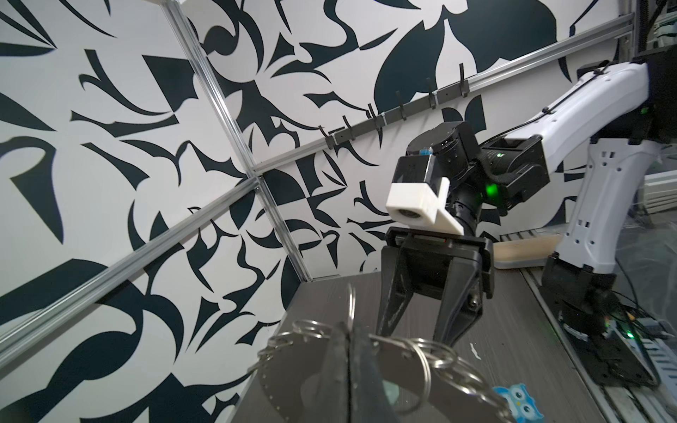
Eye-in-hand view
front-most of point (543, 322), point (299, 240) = point (543, 322)
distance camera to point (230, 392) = 604 mm
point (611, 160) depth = 351 mm
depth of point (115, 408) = 419 mm
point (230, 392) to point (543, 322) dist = 747 mm
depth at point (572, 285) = 392 mm
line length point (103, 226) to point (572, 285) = 851 mm
